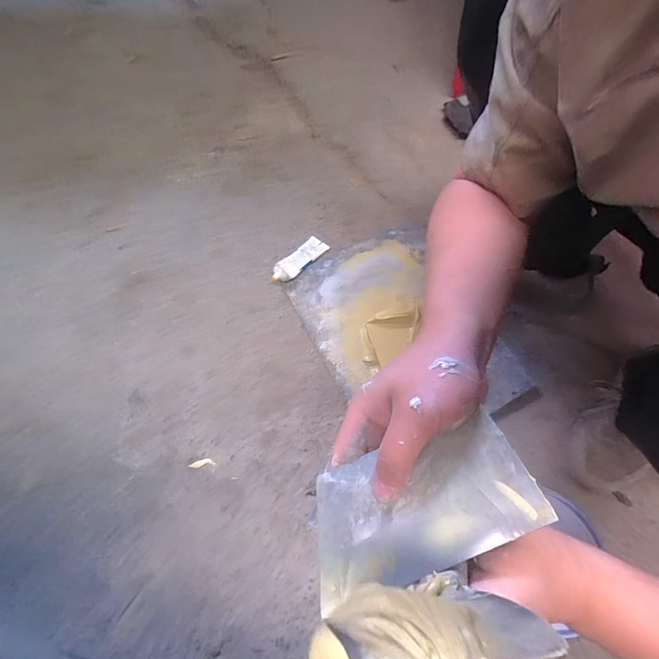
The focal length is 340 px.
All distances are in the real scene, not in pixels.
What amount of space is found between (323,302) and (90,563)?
0.610m

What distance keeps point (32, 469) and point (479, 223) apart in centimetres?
83.7

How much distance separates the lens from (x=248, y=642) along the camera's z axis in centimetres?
52.3

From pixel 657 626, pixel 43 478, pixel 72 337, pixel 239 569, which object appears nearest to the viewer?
pixel 657 626

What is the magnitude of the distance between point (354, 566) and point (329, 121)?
0.992 metres

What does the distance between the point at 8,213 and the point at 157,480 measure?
801 millimetres

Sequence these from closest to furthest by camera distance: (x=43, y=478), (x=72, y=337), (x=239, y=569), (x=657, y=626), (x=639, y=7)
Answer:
(x=639, y=7), (x=657, y=626), (x=239, y=569), (x=43, y=478), (x=72, y=337)

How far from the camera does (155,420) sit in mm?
652

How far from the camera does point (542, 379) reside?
647 mm

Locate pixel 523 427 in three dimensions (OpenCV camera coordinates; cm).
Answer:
(35.6, 18.0, 62.6)

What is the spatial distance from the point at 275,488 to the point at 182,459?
7.09 inches

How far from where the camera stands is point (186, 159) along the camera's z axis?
2.982 ft

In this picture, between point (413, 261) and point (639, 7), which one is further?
point (413, 261)

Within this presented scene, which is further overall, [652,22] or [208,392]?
[208,392]

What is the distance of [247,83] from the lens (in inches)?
39.04

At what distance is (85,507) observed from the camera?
1.972 feet

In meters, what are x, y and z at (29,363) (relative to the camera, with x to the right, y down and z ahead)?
(-0.617, 0.070, 0.701)

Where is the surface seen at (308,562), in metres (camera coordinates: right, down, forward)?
(-0.035, 0.379, 0.554)

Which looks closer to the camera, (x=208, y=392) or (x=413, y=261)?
(x=208, y=392)

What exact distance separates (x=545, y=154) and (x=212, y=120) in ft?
3.078

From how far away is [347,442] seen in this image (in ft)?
0.767

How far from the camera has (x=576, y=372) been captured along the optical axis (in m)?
0.643

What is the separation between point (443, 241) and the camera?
1.076ft
